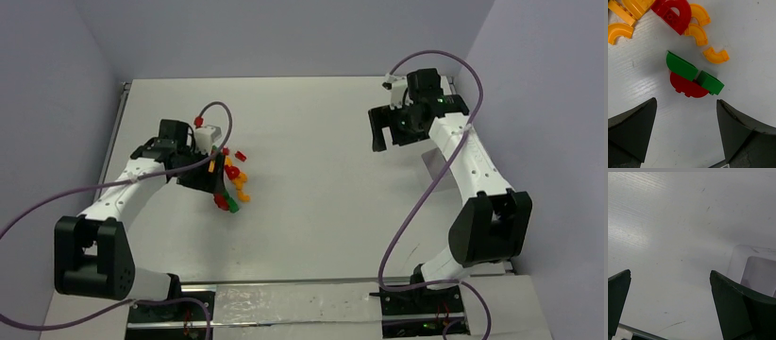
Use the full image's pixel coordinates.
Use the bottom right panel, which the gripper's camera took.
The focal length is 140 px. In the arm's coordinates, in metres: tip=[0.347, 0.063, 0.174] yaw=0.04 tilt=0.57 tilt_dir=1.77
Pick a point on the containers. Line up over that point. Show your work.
Containers: at (760, 272)
Where the gripper would land: (680, 241)
Error right in the picture ≈ 0.153 m
Error up in the picture ≈ -0.047 m
Picture right, in the arm's axes = (cos(yaw), sin(yaw)) = (cos(0.04), sin(0.04)) = (0.999, 0.040)
Picture up, in the arm's axes = (-sin(yaw), cos(yaw)) = (-0.040, 0.999)
Move = error right × picture right + error up × picture up = 0.153 × (0.999, 0.040) + (-0.047) × (-0.040, 0.999) = (0.155, -0.041) m
Target = tip + move = (0.347, 0.063) + (0.155, -0.041) = (0.502, 0.022) m
Length of the move = √(0.155² + (-0.041)²) = 0.160 m
Lined up before the move (within 0.02 m)? 0.160 ≥ 0.02, so no
